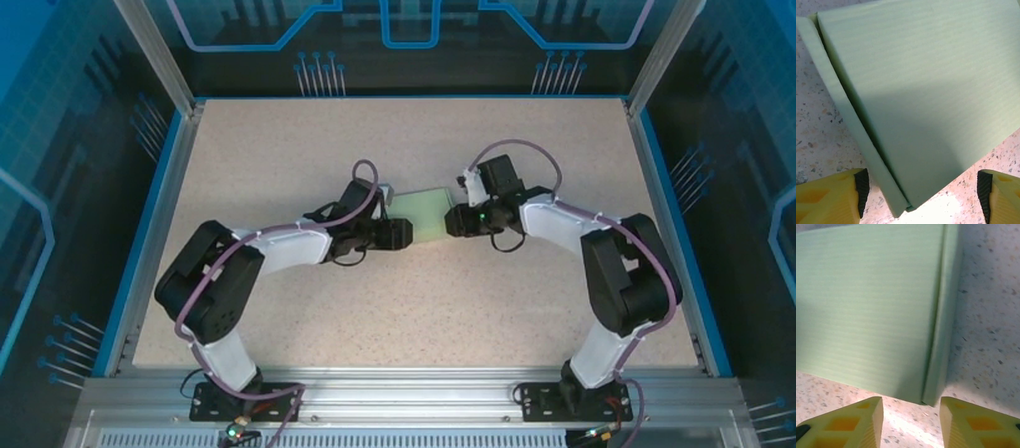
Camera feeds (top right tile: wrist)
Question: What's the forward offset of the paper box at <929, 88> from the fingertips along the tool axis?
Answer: 24 millimeters.

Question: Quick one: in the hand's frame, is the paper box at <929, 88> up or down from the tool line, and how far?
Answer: Up 40 millimeters.

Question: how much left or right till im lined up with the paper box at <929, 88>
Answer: Right 3 millimeters.

